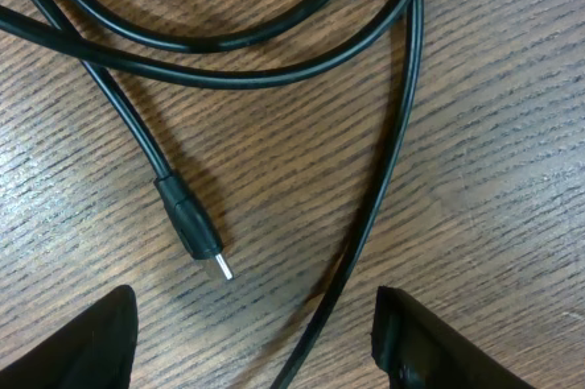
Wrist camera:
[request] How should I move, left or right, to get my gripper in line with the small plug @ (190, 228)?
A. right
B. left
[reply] B
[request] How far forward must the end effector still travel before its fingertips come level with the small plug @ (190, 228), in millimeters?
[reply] 11 mm
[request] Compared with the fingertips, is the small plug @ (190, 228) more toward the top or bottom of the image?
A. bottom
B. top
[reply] B
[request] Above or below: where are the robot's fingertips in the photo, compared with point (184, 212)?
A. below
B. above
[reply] A
